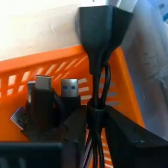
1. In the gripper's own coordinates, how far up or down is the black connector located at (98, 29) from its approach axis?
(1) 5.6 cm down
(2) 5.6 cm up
(2)
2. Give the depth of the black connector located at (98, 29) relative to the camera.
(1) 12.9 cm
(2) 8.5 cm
(2)
